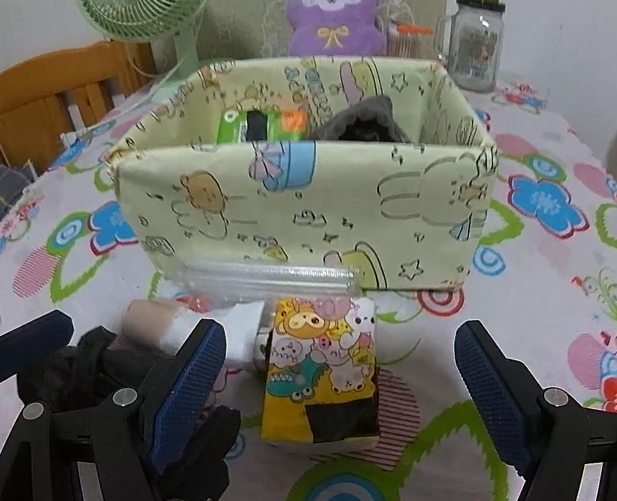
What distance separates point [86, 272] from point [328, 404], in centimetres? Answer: 21.4
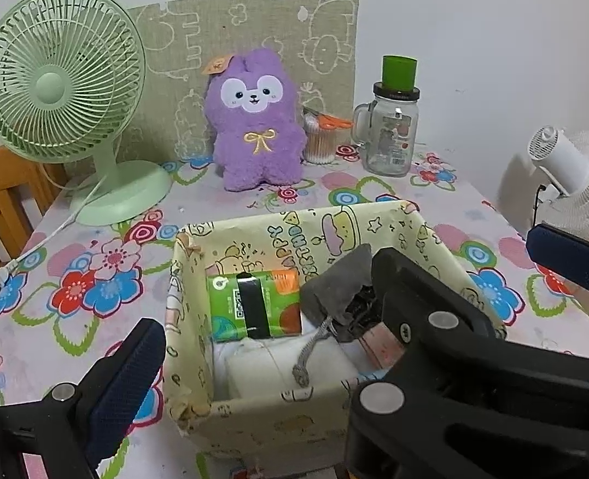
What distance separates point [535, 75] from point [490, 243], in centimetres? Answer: 54.0
